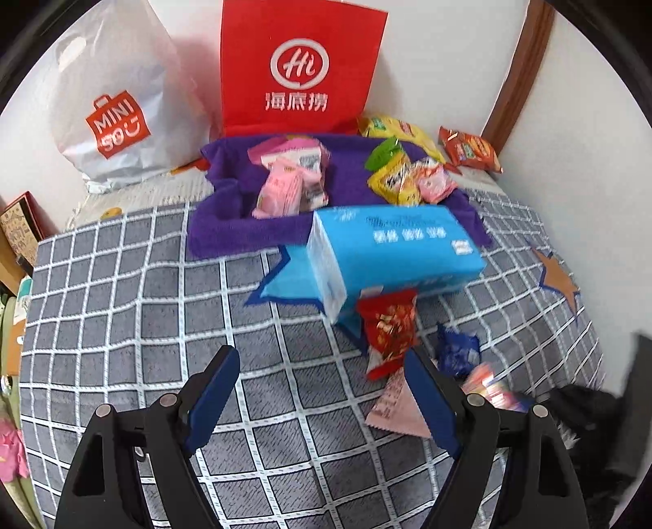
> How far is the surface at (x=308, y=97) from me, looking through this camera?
About 12.0 inches
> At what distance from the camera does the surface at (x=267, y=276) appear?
About 9.0 inches
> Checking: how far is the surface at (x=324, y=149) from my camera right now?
About 11.1 inches
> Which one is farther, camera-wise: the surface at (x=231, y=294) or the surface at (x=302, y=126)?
The surface at (x=302, y=126)
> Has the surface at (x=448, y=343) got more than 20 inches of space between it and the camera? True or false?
False
